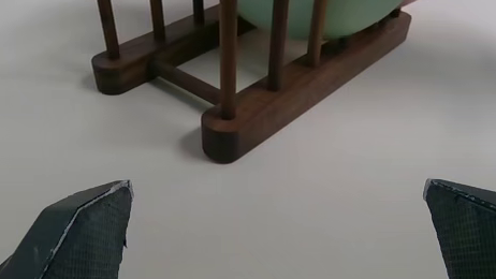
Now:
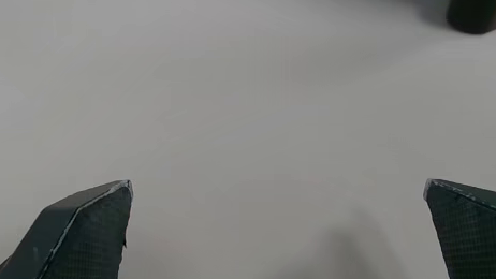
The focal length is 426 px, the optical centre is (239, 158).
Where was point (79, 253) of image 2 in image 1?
on the gripper
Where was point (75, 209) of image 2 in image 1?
on the gripper
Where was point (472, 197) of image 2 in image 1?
on the gripper
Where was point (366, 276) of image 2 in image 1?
out of view
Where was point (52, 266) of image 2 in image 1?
on the gripper
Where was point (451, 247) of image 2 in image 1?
on the gripper
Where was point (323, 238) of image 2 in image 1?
out of view
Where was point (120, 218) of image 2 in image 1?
on the gripper
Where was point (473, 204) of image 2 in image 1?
on the gripper
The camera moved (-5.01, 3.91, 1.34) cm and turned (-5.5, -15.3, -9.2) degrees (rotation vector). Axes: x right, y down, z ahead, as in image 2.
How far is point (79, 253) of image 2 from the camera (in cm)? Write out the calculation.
Match in image 1: it moves with the camera, so can't triangulate
Depth by eye ≈ 7.3 cm
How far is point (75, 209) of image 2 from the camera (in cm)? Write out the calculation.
Match in image 1: it moves with the camera, so can't triangulate
Depth by eye ≈ 7.5 cm
